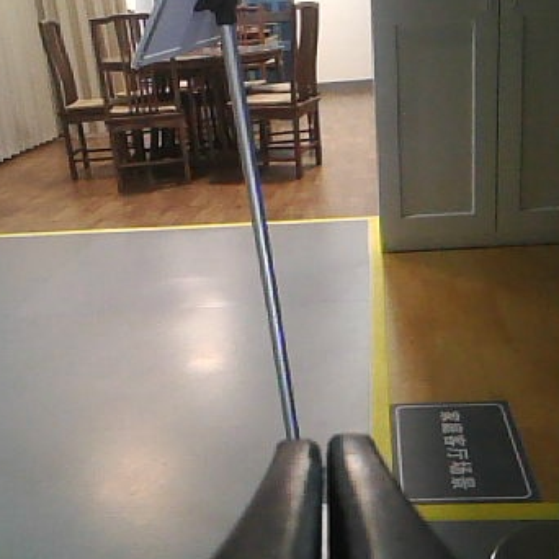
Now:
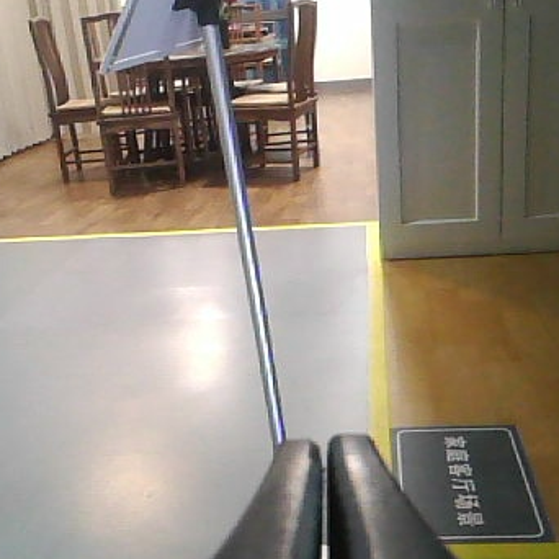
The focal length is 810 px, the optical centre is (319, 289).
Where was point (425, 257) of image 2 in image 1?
[424, 249]
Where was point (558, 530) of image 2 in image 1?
[544, 491]
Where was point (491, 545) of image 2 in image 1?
[482, 505]
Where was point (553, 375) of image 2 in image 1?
[543, 357]
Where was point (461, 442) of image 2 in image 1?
[456, 416]
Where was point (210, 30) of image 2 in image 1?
[226, 30]
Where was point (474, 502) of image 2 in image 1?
[468, 468]
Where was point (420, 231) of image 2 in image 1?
[419, 224]
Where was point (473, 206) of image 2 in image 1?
[469, 201]
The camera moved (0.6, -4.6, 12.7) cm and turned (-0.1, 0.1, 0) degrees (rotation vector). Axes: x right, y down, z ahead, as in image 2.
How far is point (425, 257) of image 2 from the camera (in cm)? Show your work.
Same point in image 1: (424, 249)
Lens distortion: small
Corrected for the turn = (424, 249) rotated by (0.1, -0.1, 0) degrees = (423, 248)
Parallax in y = 248 - 257 = -9 px, too small to triangulate
Depth: about 332.7 cm
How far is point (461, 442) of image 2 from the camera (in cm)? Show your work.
Same point in image 1: (456, 416)
Lens distortion: small
Corrected for the turn = (456, 416) rotated by (0.1, -0.1, 0) degrees = (455, 415)
Parallax in y = 415 - 442 = -27 px
Pixels from centre = 415 - 289 = 126 px
Depth = (focal length * move down - pixels from centre * move ahead) / parallax = (810 * (-4.6) - 126 * 12.7) / (-27) = (-3726 - 1600.2) / (-27) = -5326.2 / (-27) = 197.3 cm
